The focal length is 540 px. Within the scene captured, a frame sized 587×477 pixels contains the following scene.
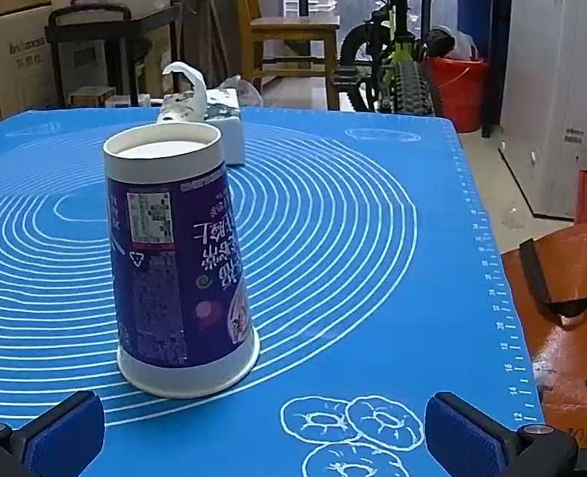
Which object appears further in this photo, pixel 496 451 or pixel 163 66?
pixel 163 66

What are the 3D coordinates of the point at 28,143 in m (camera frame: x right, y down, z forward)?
(-0.351, -0.131, 0.667)

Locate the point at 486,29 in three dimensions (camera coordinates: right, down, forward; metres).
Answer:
(0.776, -0.846, 2.013)

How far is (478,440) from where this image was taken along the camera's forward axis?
104 mm

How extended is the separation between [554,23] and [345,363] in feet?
4.444

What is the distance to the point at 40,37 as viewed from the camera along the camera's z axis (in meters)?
1.018

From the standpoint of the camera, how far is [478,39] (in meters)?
2.066

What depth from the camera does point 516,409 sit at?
10.15 inches

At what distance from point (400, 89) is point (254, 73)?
51.90 inches

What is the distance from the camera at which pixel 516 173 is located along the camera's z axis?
1.697m

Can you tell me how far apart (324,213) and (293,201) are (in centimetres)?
3.5

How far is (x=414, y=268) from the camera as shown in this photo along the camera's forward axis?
38.2 cm

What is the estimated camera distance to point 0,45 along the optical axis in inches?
36.22

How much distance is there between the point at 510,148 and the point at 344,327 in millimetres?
1657

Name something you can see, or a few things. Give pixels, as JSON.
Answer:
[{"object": "tissue box", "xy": [213, 117]}]

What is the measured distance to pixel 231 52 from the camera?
208.9 centimetres

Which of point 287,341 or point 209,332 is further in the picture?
point 287,341

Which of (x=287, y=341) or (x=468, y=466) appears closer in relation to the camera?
(x=468, y=466)
